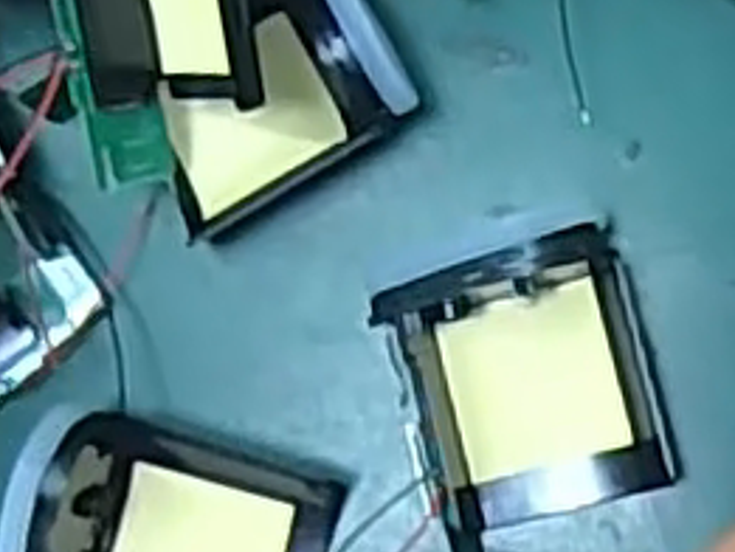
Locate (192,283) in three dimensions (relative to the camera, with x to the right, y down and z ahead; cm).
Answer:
(-2.7, 0.1, 26.3)

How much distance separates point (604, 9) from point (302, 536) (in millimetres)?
92

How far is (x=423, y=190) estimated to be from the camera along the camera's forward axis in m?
0.26

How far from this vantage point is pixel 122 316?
26.2cm

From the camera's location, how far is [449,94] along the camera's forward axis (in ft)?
0.85

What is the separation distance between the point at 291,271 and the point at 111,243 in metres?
0.03

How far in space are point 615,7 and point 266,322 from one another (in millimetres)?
72

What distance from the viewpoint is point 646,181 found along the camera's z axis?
0.26m

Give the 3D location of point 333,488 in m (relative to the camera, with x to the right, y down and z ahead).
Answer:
(-0.005, 0.032, 0.254)

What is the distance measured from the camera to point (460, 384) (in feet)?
0.82

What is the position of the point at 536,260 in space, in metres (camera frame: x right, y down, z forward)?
(0.024, -0.002, 0.233)

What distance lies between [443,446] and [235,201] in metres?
0.05

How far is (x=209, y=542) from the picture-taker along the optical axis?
0.25 m

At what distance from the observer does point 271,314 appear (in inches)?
10.30

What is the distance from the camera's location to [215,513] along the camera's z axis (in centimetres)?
25.5

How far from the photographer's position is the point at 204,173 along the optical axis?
25.9cm

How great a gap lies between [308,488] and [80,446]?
0.03 m

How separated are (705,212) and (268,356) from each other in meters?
0.07
